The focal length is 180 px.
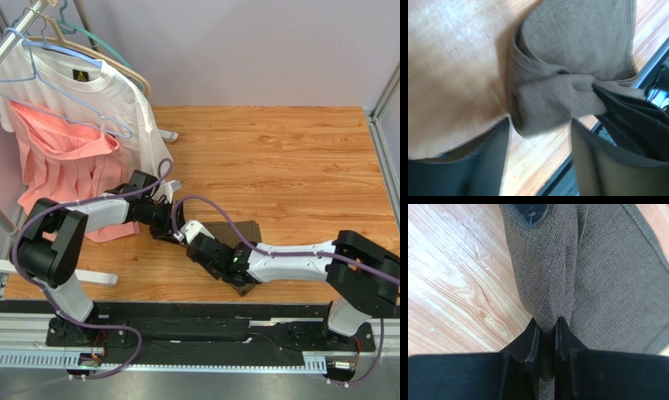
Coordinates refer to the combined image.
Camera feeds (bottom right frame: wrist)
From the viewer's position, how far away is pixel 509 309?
0.153m

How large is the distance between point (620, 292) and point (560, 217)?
9.7cm

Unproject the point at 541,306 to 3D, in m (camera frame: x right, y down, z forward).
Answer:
(0.002, 0.003, 0.119)

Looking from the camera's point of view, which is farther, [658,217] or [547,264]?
[658,217]

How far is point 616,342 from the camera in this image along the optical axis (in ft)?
0.590

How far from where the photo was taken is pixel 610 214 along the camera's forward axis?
144 millimetres

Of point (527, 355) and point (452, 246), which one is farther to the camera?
point (452, 246)

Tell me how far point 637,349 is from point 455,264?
0.198m

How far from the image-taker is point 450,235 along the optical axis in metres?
0.131

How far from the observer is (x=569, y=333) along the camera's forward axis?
0.347ft

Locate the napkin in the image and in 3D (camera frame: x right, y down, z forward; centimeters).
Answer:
(611, 285), at (7.0, -1.5, 16.2)

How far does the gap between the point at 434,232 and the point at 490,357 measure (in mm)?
130

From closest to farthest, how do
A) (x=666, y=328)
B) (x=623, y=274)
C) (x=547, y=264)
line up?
1. (x=547, y=264)
2. (x=623, y=274)
3. (x=666, y=328)

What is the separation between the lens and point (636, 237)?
0.154 m

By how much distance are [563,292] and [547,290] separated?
0.023m

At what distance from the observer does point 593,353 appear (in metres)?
0.034

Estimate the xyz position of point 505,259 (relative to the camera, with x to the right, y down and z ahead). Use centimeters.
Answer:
(-2.6, -3.4, 14.2)

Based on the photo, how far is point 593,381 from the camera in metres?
0.030
